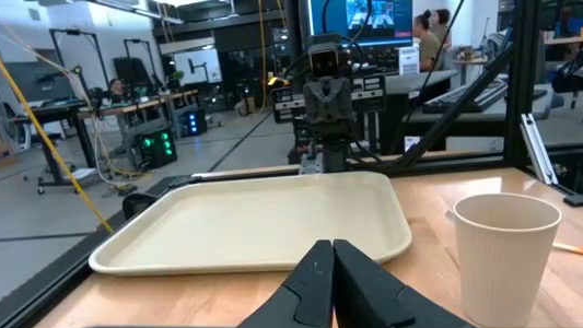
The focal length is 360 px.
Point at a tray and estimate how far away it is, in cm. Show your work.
Position in the image: (240, 225)
Endpoints: (112, 236), (403, 214)
Span in the image = √((403 − 112)² + (236 − 214)²) = 292 px
Actual span ≈ 45.8 cm
Distance from the camera = focal length × actual span / span in the image = 360 × 45.8 / 292 = 56.5 cm
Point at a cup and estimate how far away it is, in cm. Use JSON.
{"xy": [519, 241], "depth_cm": 27.8}
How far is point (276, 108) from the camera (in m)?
0.59
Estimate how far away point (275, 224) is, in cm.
58.4
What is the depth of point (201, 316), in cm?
39.2
